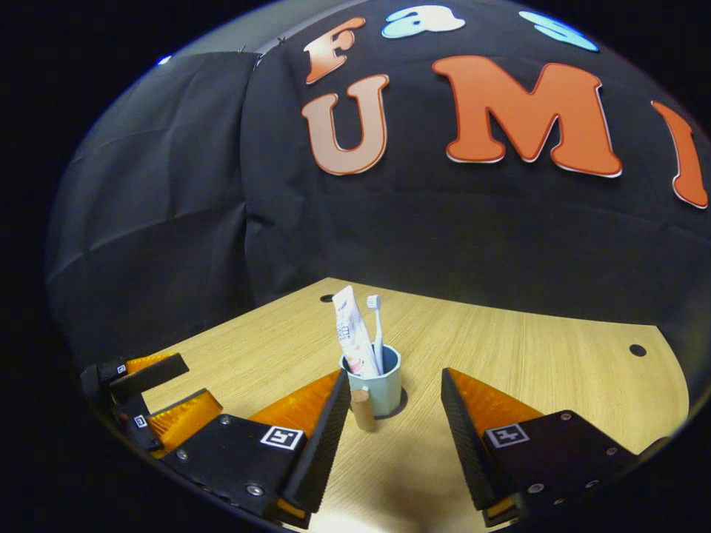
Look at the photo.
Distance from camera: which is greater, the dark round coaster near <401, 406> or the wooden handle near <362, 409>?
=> dark round coaster
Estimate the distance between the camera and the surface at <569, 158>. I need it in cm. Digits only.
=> 24.3
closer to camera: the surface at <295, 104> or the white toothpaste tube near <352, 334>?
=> white toothpaste tube near <352, 334>
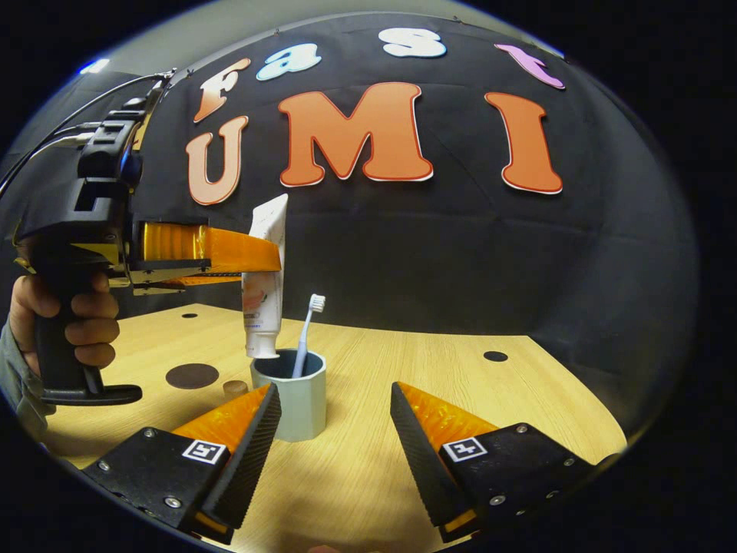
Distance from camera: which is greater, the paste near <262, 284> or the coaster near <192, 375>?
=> coaster
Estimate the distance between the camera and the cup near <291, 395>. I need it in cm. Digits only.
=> 19.8
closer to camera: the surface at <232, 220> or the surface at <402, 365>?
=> surface at <402, 365>
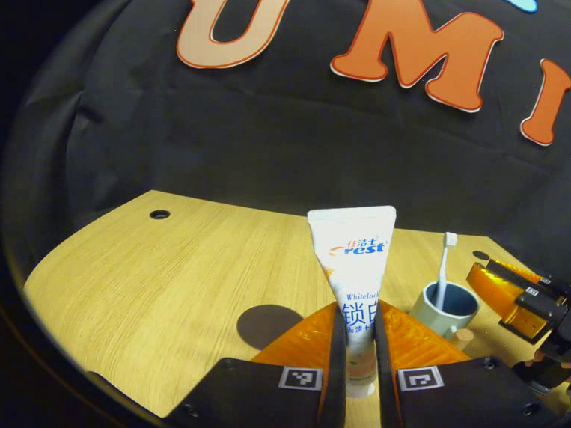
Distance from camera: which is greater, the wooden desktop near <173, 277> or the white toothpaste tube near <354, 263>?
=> wooden desktop
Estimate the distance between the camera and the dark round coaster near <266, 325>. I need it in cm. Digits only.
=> 31.6
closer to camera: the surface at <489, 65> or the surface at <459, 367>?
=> surface at <459, 367>
